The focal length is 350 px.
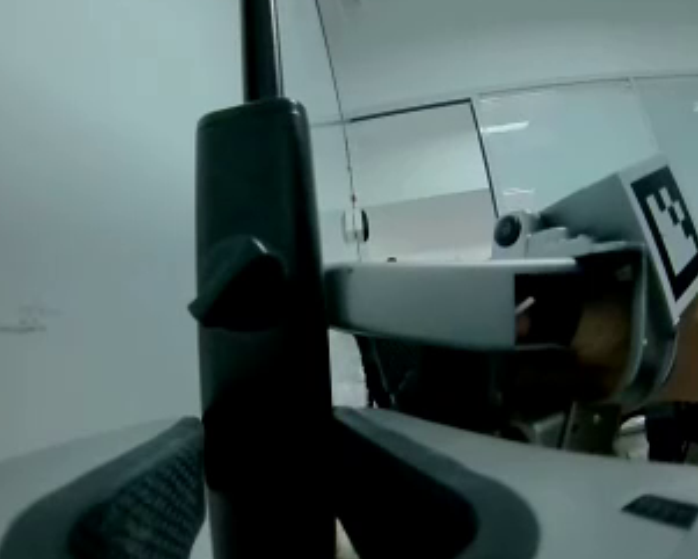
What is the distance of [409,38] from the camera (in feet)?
6.832

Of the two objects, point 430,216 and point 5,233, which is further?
point 430,216

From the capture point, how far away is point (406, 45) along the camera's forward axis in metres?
2.081

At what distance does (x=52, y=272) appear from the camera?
353 mm

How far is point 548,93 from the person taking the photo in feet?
6.452

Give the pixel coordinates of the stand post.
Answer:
(265,414)

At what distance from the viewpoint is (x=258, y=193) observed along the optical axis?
9.6 cm

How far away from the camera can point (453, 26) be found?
2046mm

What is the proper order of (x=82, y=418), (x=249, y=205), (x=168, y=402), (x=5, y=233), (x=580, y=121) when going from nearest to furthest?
(x=249, y=205) < (x=5, y=233) < (x=82, y=418) < (x=168, y=402) < (x=580, y=121)

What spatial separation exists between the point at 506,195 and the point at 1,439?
7.473 ft

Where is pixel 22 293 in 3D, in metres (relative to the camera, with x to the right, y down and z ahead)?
(-0.388, 0.028, 0.309)

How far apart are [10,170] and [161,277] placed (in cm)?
31.4

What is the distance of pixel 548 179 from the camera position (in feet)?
6.501

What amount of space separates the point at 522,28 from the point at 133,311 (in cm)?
277.4

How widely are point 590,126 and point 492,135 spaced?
2.161ft

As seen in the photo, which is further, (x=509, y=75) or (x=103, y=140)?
(x=509, y=75)

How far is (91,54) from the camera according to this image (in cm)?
40.8

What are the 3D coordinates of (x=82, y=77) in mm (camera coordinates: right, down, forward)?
(-412, -320, 394)
